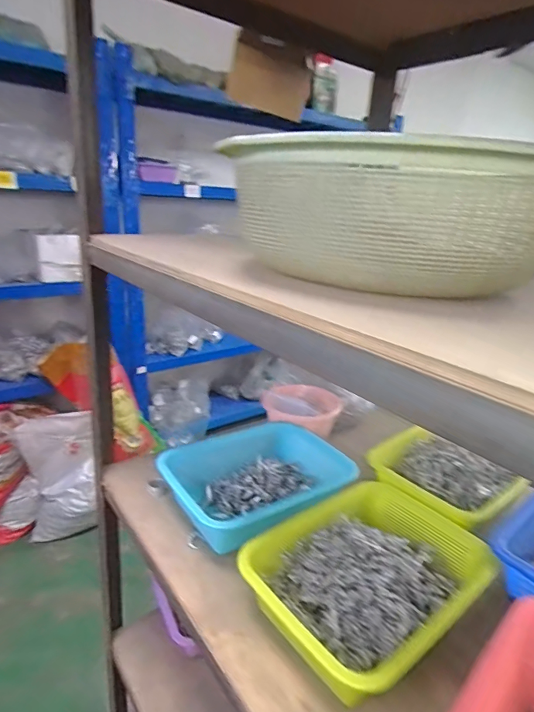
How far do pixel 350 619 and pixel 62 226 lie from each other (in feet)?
6.07

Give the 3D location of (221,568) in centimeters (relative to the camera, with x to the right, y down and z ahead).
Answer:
(-5.8, 26.9, 55.4)

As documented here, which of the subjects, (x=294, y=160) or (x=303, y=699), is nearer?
(x=294, y=160)

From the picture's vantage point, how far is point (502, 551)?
513 mm

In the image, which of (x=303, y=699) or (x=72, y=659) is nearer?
(x=303, y=699)

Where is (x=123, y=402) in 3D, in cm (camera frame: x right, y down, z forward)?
(-60.7, 19.7, 185.9)

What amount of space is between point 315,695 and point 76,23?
0.79m

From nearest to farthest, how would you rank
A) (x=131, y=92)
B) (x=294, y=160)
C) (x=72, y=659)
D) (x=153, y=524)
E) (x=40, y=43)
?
(x=294, y=160) < (x=153, y=524) < (x=72, y=659) < (x=131, y=92) < (x=40, y=43)

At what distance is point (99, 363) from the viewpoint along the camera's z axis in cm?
68.1

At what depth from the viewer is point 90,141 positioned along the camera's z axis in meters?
0.61

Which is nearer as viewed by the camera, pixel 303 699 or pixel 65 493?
pixel 303 699

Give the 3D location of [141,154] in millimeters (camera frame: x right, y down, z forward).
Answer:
(-537, -867, 1885)

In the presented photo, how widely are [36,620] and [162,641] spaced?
3.104 ft

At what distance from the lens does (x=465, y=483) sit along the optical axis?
2.183 ft

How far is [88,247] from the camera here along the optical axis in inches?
23.07

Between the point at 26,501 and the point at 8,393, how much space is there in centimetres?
42.7

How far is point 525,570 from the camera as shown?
1.633 feet

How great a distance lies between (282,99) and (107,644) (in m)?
1.16

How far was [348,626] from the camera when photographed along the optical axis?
0.45 m

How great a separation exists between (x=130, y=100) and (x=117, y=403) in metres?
1.25

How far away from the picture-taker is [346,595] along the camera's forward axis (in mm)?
472

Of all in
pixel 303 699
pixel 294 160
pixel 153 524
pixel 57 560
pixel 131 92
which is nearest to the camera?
pixel 294 160

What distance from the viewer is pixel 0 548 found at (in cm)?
164.3
